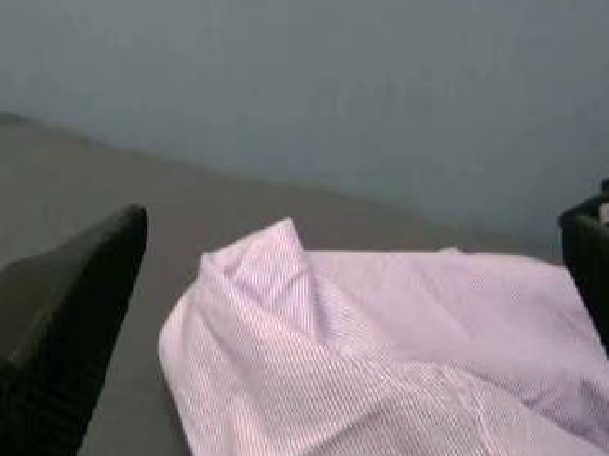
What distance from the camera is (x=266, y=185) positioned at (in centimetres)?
74.8

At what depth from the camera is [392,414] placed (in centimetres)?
33.1

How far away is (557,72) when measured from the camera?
0.696 metres

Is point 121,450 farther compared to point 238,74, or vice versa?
point 238,74

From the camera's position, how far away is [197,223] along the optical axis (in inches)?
25.28

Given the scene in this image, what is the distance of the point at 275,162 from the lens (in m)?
0.772

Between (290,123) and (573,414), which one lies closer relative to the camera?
(573,414)

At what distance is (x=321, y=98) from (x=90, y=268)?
2.152 feet

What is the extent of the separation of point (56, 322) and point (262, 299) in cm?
32.0

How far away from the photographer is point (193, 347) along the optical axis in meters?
0.394

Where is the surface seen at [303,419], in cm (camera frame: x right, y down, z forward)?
(-0.1, 9.1, 33.8)

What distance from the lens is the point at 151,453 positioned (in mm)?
401

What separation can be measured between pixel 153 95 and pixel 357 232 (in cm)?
32.8

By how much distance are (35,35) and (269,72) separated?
0.334 m

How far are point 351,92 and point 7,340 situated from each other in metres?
0.674

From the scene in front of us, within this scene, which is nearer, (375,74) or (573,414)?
(573,414)

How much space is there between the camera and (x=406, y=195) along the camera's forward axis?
768 millimetres

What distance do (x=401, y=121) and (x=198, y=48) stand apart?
28.9cm

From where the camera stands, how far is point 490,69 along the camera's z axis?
70.2 centimetres

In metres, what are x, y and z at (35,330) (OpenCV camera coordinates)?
(-0.042, 0.012, 0.083)

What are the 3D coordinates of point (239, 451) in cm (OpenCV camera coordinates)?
(-4.1, 10.8, 34.0)
